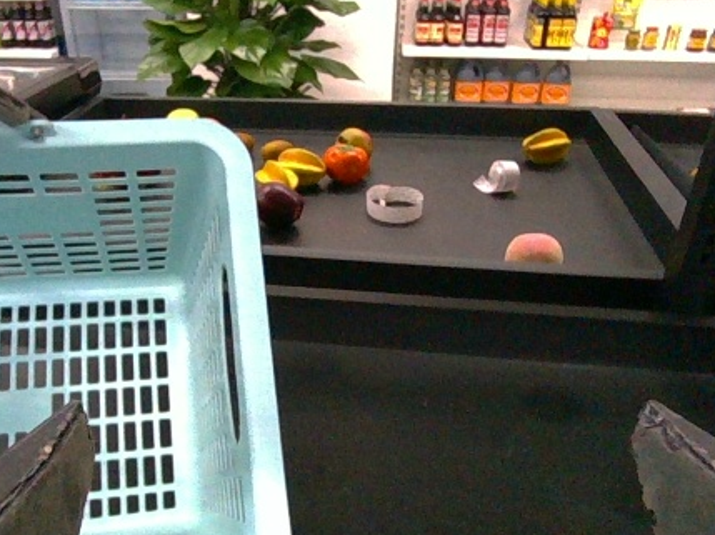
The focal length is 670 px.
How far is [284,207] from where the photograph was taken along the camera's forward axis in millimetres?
1113

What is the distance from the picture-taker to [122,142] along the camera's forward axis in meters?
0.388

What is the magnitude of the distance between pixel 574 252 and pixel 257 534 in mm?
844

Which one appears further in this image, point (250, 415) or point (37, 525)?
point (250, 415)

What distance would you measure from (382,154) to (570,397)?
771 mm

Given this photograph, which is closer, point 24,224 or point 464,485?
point 24,224

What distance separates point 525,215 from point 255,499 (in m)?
0.923

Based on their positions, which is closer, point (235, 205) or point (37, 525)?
point (37, 525)

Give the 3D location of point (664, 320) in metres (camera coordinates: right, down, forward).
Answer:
(0.356, 0.062, 0.808)

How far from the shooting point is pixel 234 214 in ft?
1.273

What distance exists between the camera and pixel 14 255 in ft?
1.556

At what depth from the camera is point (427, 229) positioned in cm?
112.5

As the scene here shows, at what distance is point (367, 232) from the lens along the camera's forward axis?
1.112m

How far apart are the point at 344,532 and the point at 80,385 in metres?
0.275

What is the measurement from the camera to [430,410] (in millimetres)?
750

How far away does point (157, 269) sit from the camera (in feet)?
1.729

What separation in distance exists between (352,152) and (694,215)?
0.642 meters

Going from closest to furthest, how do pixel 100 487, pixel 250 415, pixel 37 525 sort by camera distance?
pixel 37 525 → pixel 250 415 → pixel 100 487

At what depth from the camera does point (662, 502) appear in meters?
0.096

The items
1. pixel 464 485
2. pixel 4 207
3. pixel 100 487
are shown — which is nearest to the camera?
pixel 4 207

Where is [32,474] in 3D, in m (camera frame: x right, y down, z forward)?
(-0.040, 0.026, 0.079)

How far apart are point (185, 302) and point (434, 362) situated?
37.5cm

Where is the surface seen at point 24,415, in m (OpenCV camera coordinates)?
(-0.259, 0.116, 0.492)
